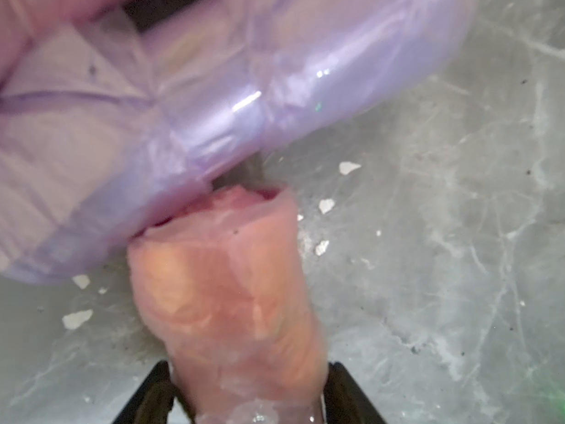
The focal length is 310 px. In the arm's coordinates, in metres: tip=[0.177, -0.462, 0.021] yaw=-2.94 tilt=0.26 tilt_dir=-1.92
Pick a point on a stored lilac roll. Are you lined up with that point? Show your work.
Stored lilac roll: at (121, 116)
Where the gripper would land: (244, 380)
Offset right in the picture ≈ -0.024 m
Offset up in the picture ≈ 0.073 m
Picture right, in the arm's axes = (cos(yaw), sin(yaw)) = (cos(-2.94), sin(-2.94)) = (-0.980, -0.200)
Picture up, in the arm's axes = (-sin(yaw), cos(yaw)) = (0.200, -0.980)
Move = offset right · picture right + offset up · picture up = -0.024 · (-0.980, -0.200) + 0.073 · (0.200, -0.980) = (0.038, -0.067) m
Goal = tip + move = (0.177, -0.462) + (0.038, -0.067) = (0.215, -0.529) m
Distance to move = √(0.038² + (-0.067)²) = 0.077 m
Lined up (within 0.02 m)? 0.077 ≥ 0.02, so no
